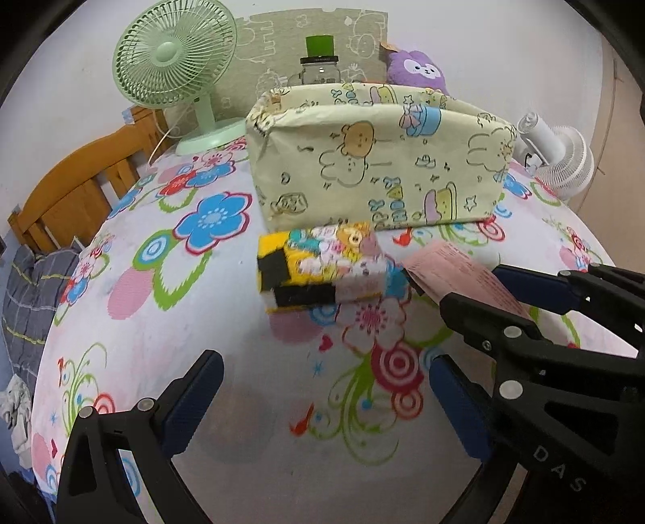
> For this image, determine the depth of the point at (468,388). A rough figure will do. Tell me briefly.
Roughly 74 mm.
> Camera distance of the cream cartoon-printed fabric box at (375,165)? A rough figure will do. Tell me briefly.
Approximately 139 mm.
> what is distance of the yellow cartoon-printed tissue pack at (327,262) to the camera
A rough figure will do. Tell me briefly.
Looks like 139 mm.
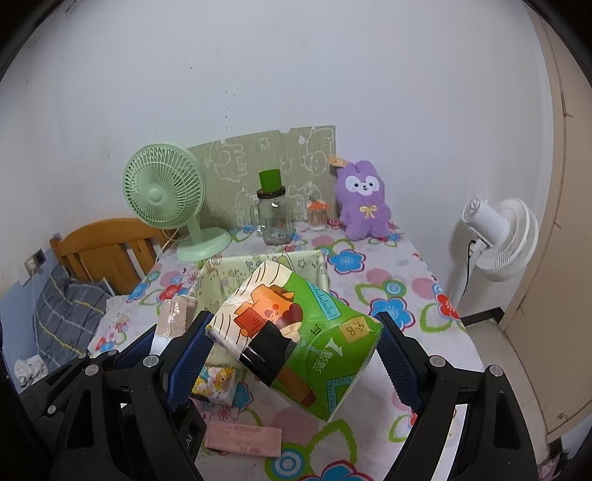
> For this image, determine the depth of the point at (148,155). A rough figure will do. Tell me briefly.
Roughly 385 mm.
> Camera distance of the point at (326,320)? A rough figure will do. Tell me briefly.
Approximately 98 mm.
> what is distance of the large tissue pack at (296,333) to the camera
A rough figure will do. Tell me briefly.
Looks like 98 mm.
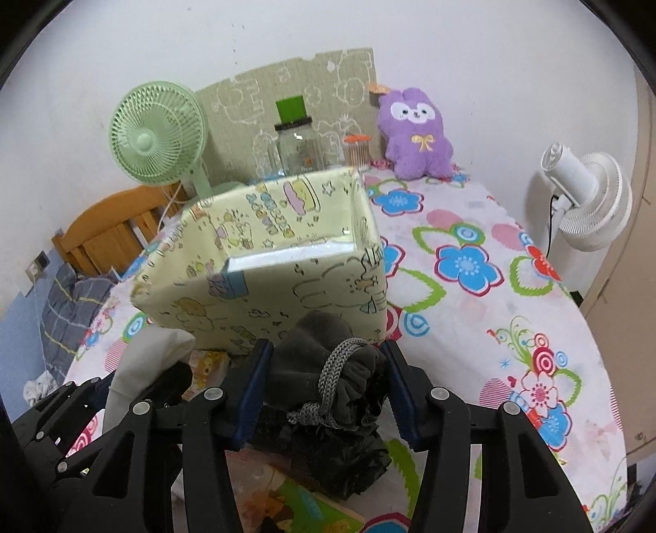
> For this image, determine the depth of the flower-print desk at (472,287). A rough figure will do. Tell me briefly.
Roughly 224 mm.
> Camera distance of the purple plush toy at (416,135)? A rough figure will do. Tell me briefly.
Approximately 388 mm.
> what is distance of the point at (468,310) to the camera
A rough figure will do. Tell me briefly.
Looks like 206 mm.
